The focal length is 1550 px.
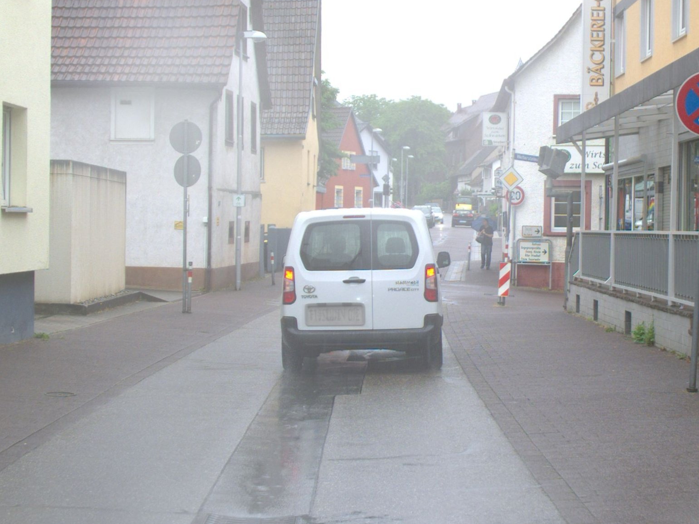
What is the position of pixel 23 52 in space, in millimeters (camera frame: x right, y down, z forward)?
(-3884, -2478, 18585)

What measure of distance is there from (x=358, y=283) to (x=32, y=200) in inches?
204

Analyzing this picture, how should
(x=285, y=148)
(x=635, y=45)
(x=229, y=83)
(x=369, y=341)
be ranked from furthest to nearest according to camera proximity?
(x=285, y=148) > (x=229, y=83) > (x=635, y=45) > (x=369, y=341)

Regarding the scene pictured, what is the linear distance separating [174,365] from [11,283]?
2.57 metres

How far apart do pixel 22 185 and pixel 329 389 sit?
5.42m

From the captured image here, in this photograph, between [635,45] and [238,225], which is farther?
[238,225]

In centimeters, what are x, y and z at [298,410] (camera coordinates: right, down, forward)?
(-54, 155, 1632)

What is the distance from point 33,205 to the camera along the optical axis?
63.9ft

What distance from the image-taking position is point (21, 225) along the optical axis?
18.6m

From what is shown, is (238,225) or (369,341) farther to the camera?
(238,225)

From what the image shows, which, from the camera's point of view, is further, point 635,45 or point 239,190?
point 239,190

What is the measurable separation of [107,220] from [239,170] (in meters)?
10.9

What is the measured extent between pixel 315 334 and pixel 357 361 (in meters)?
0.52

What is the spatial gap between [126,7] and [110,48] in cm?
144

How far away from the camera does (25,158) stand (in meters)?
19.4

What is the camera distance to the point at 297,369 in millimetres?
16406

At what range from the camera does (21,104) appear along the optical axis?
1864 cm

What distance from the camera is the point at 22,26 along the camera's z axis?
1852 cm

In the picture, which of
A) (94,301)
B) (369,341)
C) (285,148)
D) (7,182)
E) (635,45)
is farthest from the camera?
(285,148)

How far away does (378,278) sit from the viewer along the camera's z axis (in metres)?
16.4

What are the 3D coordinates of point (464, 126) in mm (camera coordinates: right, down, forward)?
(2588, -3019, 34807)

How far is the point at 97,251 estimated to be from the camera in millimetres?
27570

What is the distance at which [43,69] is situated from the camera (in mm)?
19500
